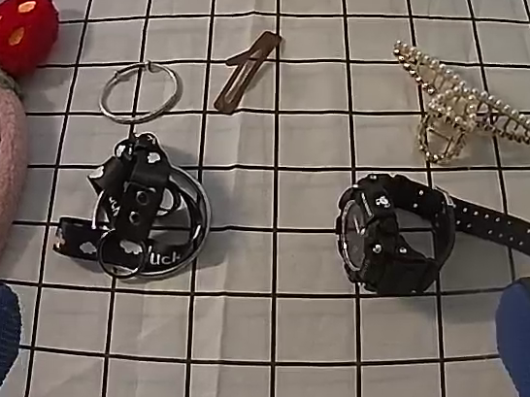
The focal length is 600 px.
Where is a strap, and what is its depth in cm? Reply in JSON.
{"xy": [145, 225], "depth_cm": 33.5}
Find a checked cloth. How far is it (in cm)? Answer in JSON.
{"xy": [352, 375], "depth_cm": 30.9}
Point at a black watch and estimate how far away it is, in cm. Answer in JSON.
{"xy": [392, 235], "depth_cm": 29.3}
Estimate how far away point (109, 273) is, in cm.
33.6
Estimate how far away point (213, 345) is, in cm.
32.0
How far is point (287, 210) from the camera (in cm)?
35.6
